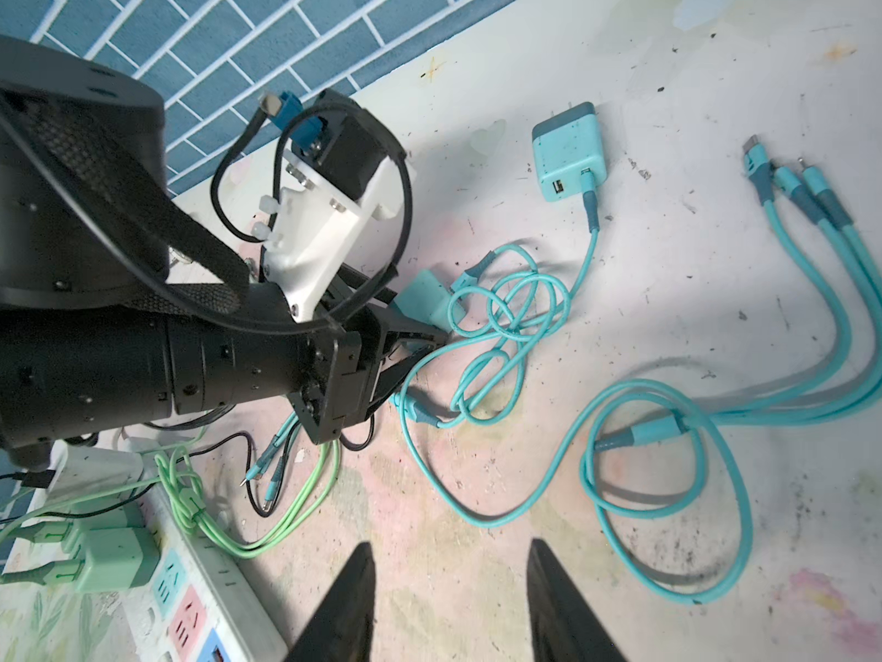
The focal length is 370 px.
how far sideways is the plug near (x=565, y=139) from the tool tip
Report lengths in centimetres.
right: 8.1 centimetres
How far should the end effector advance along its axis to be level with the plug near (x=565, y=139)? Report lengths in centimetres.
20.6 centimetres
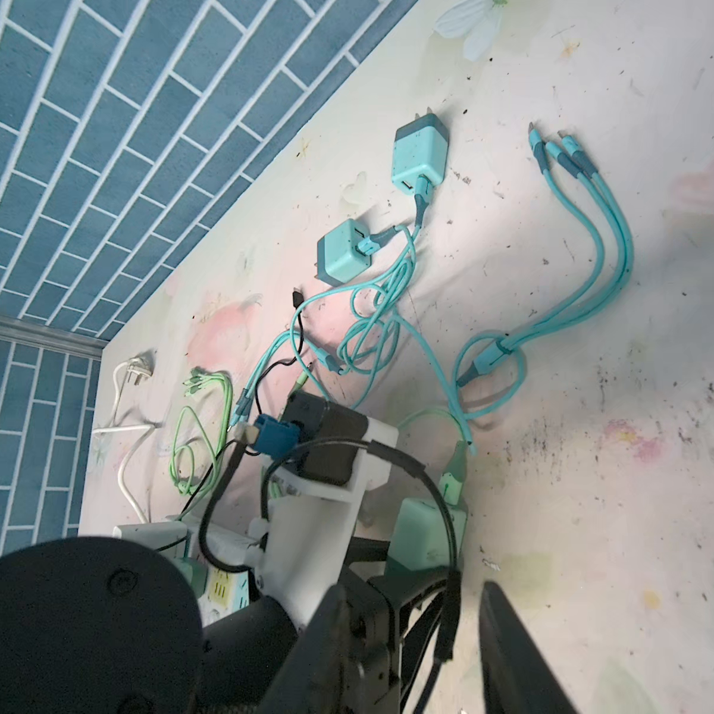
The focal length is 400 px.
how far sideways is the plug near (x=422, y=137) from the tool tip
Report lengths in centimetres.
right: 1.7 centimetres
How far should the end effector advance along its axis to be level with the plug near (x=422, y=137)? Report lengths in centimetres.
29.9 centimetres
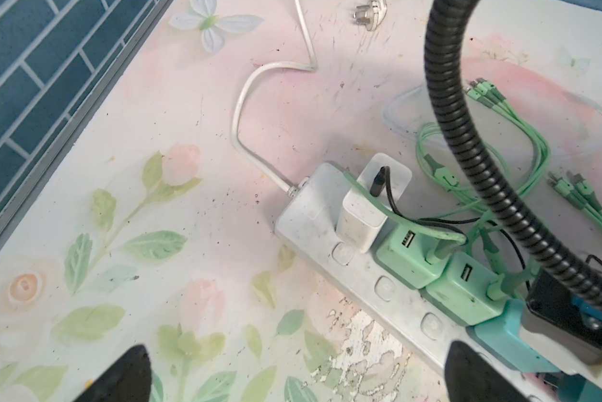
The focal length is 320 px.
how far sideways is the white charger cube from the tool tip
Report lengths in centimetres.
right: 4.8 centimetres
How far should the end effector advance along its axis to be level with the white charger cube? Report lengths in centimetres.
12.5 centimetres
